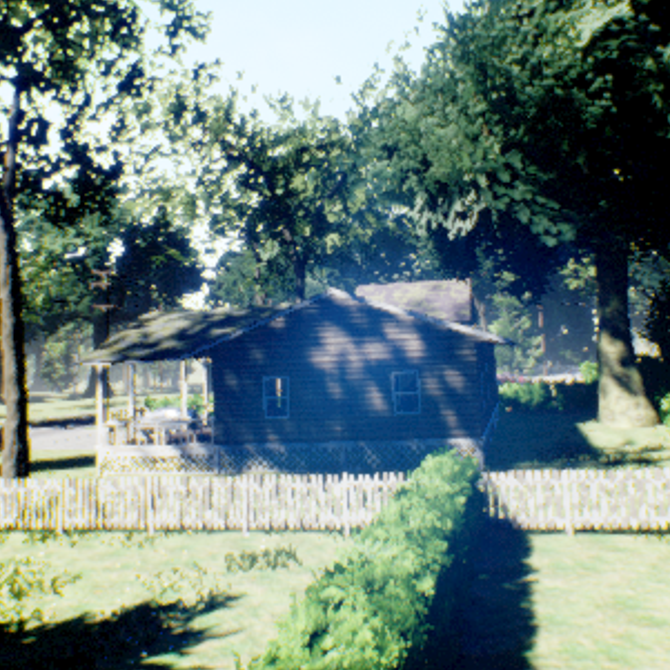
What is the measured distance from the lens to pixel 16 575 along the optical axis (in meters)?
15.5

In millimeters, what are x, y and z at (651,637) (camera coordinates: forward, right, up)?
(10358, 4446, -4156)

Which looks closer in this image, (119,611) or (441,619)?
(441,619)

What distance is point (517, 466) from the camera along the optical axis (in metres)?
25.7

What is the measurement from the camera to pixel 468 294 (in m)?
67.2

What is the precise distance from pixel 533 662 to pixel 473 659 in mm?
784

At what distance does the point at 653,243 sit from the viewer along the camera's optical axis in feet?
90.2

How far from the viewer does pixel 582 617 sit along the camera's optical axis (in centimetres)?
1126

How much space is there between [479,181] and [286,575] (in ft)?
65.9

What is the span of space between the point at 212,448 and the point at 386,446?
22.3 feet

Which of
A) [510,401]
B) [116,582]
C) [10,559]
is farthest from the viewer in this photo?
[510,401]

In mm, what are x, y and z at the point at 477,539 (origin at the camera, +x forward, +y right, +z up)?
(14382, 2822, -3902)

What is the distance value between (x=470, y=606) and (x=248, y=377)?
17107mm

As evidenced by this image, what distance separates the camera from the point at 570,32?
2343 cm

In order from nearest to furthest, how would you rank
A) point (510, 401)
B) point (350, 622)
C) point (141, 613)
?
point (350, 622) < point (141, 613) < point (510, 401)

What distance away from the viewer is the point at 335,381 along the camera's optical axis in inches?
1068

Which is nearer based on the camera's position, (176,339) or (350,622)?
(350,622)

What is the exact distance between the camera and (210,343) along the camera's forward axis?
91.4 feet

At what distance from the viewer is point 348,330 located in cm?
2701

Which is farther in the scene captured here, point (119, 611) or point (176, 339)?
point (176, 339)

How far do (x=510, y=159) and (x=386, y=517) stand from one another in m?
22.1

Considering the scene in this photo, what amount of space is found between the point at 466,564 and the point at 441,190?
2217 cm

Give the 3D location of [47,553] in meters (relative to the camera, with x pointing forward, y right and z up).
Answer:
(17.35, -6.55, -4.88)
